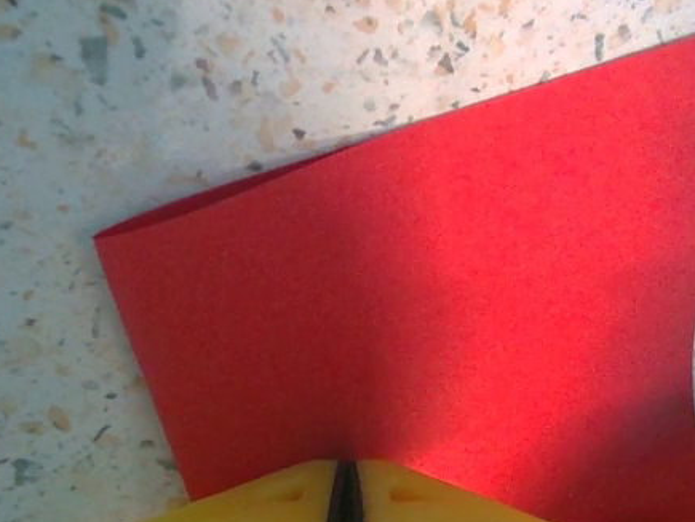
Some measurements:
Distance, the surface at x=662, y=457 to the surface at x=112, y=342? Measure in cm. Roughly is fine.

11

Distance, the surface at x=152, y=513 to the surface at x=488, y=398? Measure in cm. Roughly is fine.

5

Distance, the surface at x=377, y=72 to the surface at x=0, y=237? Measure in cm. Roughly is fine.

4

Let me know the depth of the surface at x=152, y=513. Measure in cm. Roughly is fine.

8

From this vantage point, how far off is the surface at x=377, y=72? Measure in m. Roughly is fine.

0.07

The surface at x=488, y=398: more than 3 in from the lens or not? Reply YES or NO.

YES.

